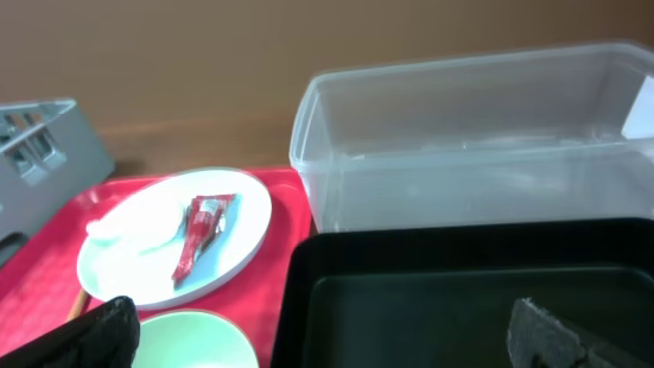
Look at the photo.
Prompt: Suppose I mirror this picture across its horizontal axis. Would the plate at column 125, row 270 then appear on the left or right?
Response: left

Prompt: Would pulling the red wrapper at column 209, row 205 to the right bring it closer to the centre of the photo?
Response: yes

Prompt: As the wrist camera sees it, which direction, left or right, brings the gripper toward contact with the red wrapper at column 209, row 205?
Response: left

